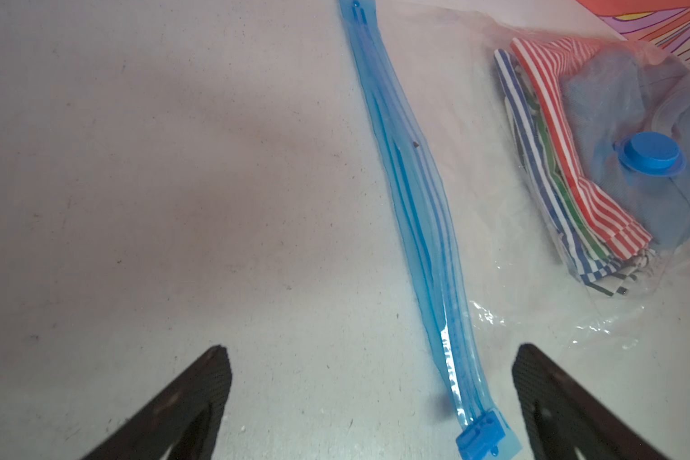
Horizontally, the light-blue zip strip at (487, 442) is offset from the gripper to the right.
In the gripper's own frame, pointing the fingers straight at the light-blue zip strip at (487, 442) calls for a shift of 73 mm right and 125 mm down.
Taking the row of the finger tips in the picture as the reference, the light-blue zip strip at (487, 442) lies below it.
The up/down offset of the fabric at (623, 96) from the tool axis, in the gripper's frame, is 27 mm up.
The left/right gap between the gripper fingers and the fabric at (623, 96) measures 275 mm right.
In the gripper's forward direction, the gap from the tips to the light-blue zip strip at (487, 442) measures 39 mm.
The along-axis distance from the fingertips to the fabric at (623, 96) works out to 274 mm.
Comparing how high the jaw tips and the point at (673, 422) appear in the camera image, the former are higher.
